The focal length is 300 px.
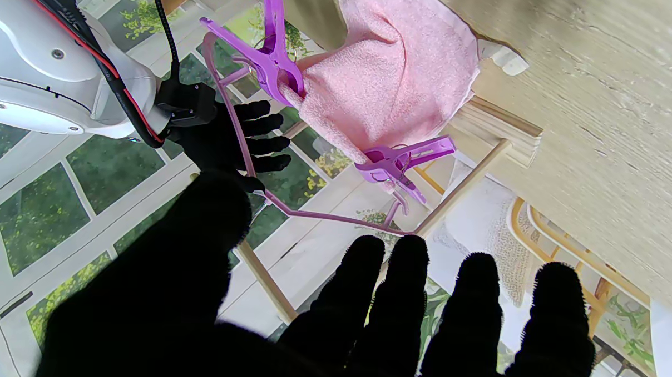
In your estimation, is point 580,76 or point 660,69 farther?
point 580,76

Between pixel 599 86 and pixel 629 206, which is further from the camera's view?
pixel 629 206

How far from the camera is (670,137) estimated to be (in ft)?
0.705

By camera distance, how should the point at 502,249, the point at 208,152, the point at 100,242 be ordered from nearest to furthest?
the point at 208,152 → the point at 502,249 → the point at 100,242

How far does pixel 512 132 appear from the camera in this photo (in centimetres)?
35.8

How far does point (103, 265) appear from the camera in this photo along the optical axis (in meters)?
0.624

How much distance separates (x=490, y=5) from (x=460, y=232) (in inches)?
15.27

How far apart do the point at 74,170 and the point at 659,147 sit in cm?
98.3

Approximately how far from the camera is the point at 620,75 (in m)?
0.214

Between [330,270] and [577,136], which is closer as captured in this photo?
[577,136]

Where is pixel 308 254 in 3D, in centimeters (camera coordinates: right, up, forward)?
(-5.4, -13.1, 61.4)

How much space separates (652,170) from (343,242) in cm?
46.3

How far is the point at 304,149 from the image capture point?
668mm

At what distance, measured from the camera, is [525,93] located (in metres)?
0.297

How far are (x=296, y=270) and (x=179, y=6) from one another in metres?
0.800

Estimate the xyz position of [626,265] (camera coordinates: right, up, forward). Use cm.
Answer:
(37.4, -10.0, 36.9)

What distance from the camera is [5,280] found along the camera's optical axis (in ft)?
2.080

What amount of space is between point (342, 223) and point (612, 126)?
0.452 meters

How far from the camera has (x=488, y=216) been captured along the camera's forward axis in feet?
1.783

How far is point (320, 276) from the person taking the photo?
59.8cm

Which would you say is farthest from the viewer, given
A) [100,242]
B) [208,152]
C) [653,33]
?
[100,242]

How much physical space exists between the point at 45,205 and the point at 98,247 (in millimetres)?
182

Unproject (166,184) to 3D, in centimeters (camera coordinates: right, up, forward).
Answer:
(-36.6, 0.9, 67.4)
